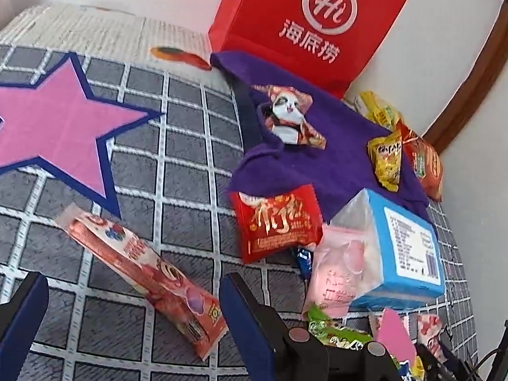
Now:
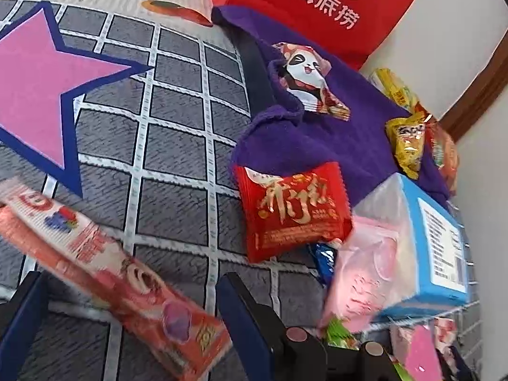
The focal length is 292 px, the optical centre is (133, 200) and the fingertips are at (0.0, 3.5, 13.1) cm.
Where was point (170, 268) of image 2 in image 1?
[187, 267]
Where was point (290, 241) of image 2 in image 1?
[274, 246]
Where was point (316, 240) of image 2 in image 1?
[295, 245]
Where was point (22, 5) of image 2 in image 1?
[52, 56]
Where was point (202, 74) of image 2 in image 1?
[204, 117]
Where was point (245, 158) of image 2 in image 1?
[239, 186]
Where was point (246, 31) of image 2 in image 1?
[240, 77]
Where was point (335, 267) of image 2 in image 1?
[312, 265]
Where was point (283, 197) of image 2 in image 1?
[268, 214]
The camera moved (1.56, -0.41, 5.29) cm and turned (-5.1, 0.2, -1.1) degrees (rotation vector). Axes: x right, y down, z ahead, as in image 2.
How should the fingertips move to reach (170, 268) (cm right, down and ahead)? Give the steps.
Match in image 1: (187, 267)
Lens distortion: small
Corrected for the turn = (187, 267) rotated by (5.1, -0.2, 1.1) degrees = (184, 241)
Parallax in y = 241 - 268 = -27 px
Pixels from centre = 241 - 200 = 41 px
Depth = (focal length * move down - pixels from centre * move ahead) / parallax = (292 * (-0.41) - 41 * 5.29) / (-27) = (-119.72 - 216.89) / (-27) = -336.61 / (-27) = 12.5 cm
Right of the camera = (x - centre x) * depth / focal length = (170 - 133) * 12.5 / 292 = 1.6 cm
Down from the camera = (y - centre y) * depth / focal length = (268 - 200) * 12.5 / 292 = 2.9 cm
Offset = (right, down, depth) - fingertips = (1.6, 2.9, 12.5) - (0.0, 3.5, 13.1) = (1.6, -0.6, -0.6) cm
Between the fingers? yes
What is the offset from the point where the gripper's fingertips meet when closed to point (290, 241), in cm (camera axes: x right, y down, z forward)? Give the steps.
Match in image 1: (274, 246)
Lens distortion: significant, but it mostly cancels in the depth
Corrected for the turn = (274, 246) rotated by (5.1, -0.2, 1.1) degrees = (271, 222)
Parallax in x = 271 - 290 = -19 px
Pixels from centre = 271 - 133 = 138 px
Depth = (focal length * move right - pixels from centre * move ahead) / parallax = (292 * 1.56 - 138 * 5.29) / (-19) = (455.52 - 730.02) / (-19) = -274.5 / (-19) = 14.4 cm
Right of the camera ≈ 8.7 cm
Down from the camera ≈ 2.3 cm
Offset = (right, down, depth) - fingertips = (8.7, 2.3, 14.4) - (0.0, 3.5, 13.1) = (8.7, -1.2, 1.3) cm
Between the fingers? no
